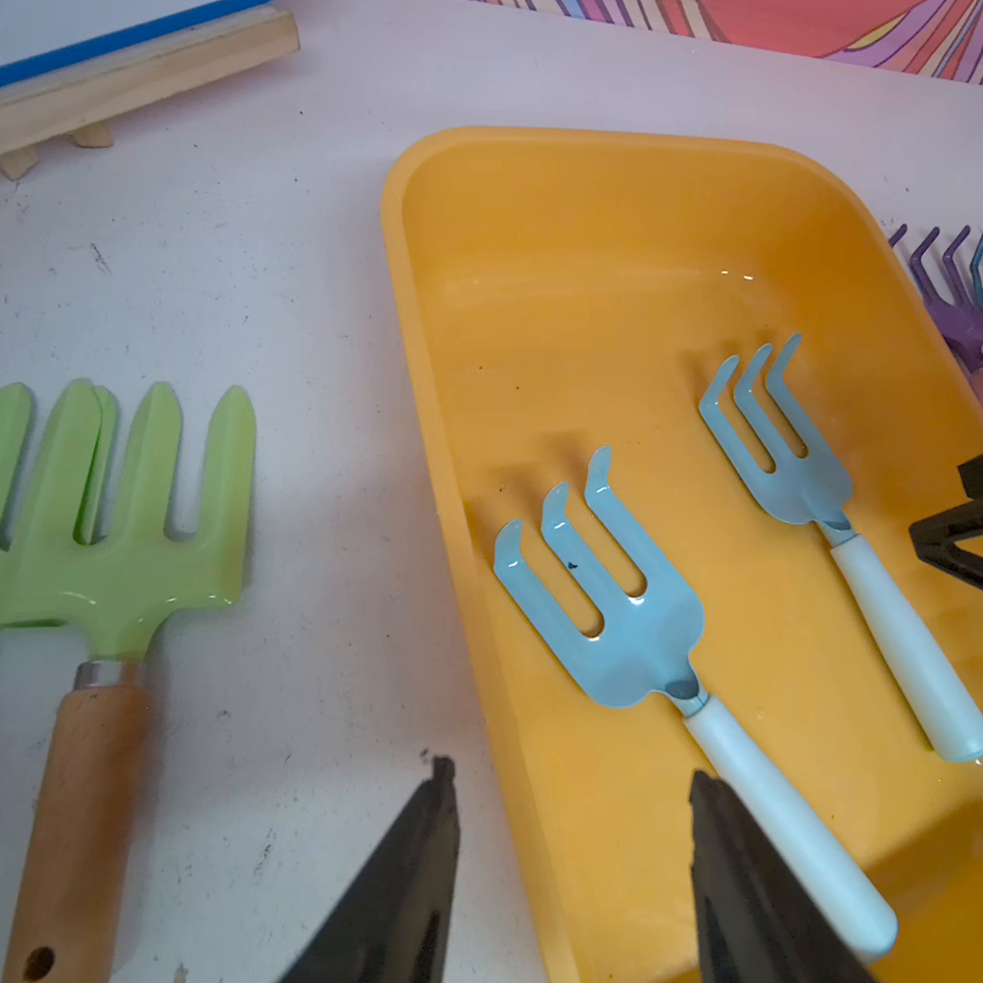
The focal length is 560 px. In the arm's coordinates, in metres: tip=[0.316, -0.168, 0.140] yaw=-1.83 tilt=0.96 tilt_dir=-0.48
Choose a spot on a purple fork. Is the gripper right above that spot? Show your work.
Purple fork: at (961, 322)
Going straight down, the gripper lands at: (469, 801)
Gap right in the picture ~ 0.324 m
Gap up in the picture ~ 0.279 m
Picture right, in the arm's axes = (cos(yaw), sin(yaw)) = (cos(-1.83), sin(-1.83)) = (-0.256, -0.967)
Picture up, in the arm's axes = (-sin(yaw), cos(yaw)) = (0.967, -0.256)
Move = gap right * picture right + gap up * picture up = 0.324 * (-0.256, -0.967) + 0.279 * (0.967, -0.256) = (0.187, -0.385) m
New position = tip + move = (0.316, -0.168) + (0.187, -0.385) = (0.503, -0.553) m
Length of the move = sqrt(0.187**2 + (-0.385)**2) = 0.428 m
Lined up (within 0.02 m)? 0.428 >= 0.02, so no
